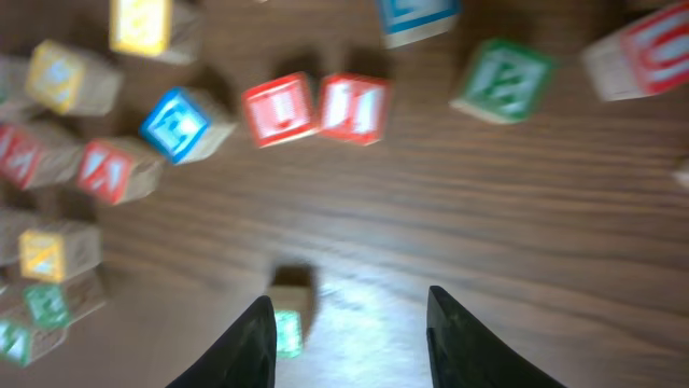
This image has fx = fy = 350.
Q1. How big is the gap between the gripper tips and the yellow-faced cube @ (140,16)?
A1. 18.6 cm.

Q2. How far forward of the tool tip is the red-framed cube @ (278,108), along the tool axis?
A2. 10.8 cm.

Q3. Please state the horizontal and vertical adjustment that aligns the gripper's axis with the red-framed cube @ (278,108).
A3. Left 3.2 cm, up 3.6 cm.

